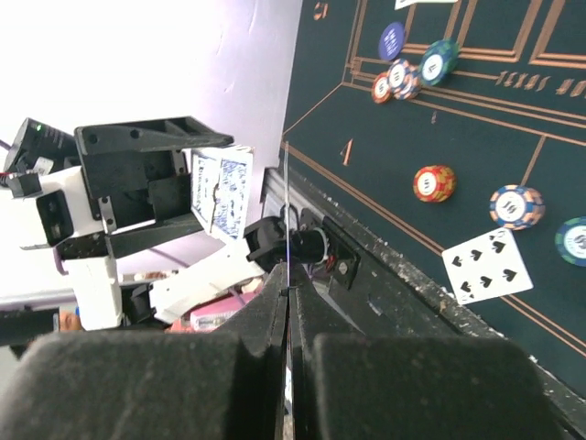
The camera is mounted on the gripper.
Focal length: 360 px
> Range to the spot at column 523, row 16, in meters?
That's 0.330m.
> Report the point-to-point distance between the spot at column 295, row 45 and the spot at column 220, row 188. [meters]
Looks like 0.623m.
> Estimate the camera's range to the spot at column 268, row 77. [meters]
Maybe 0.782m.
> What depth would a depth sensor at the camera report for the spot at column 220, row 188, in meters?
Its depth is about 0.267m.
> Who's farther from the camera here, the spot at column 138, row 162 or the spot at column 80, row 81?
The more distant is the spot at column 80, row 81.
